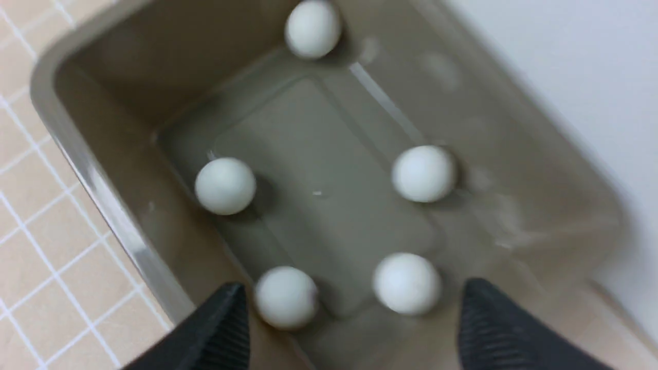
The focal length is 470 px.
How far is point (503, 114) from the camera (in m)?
0.270
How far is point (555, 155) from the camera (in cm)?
26.1
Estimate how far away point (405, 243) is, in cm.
34.5
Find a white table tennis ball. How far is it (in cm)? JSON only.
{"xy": [224, 184], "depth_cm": 31.5}
